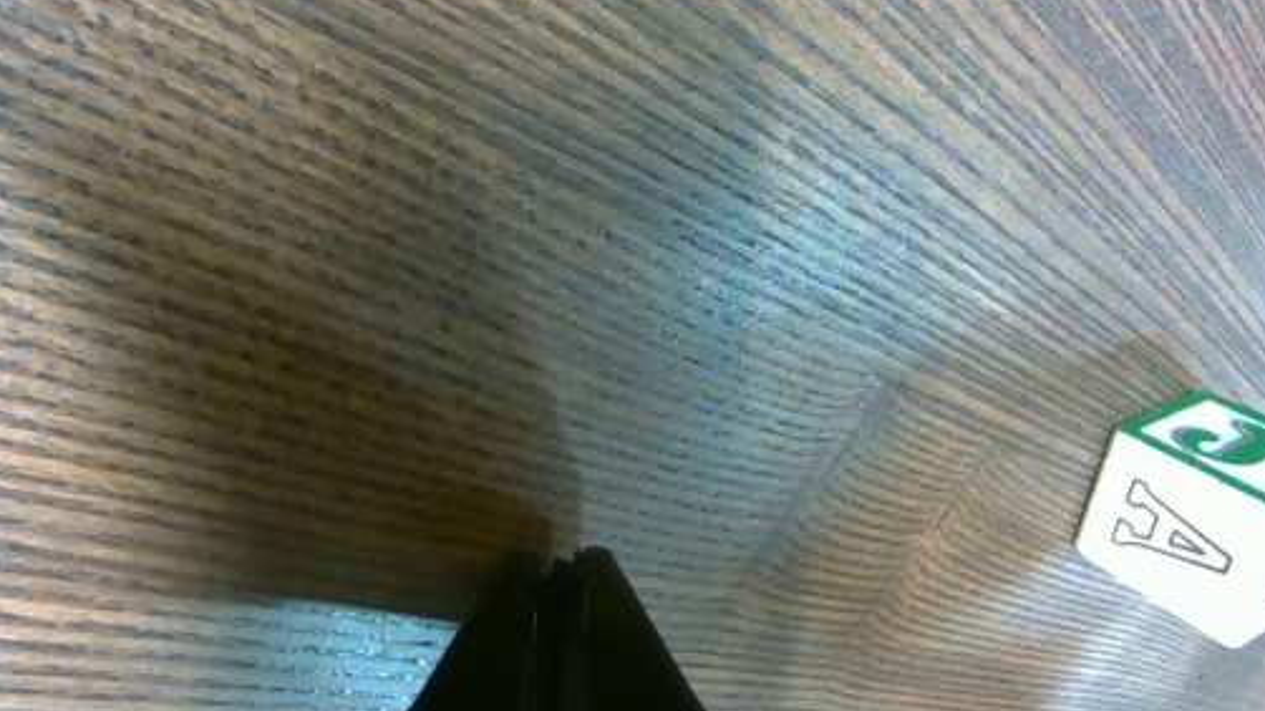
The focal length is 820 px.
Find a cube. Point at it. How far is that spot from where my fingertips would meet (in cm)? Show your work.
Where the fingertips would meet: pixel (552, 591), depth: about 9.5 cm
Cube: pixel (1220, 515), depth: about 14.0 cm
Forward = object depth - fingertip depth = 14.0 - 9.5 = 4.5 cm
Right of the fingertips: about 11.5 cm
Down from the fingertips: about 0.3 cm
Straight-line distance = sqrt(forward^2 + right^2 + down^2) = sqrt(4.5^2 + 11.5^2 + 0.3^2) = 12.4 cm
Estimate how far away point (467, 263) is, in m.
0.077
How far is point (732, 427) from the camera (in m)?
0.104
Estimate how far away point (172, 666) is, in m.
0.080
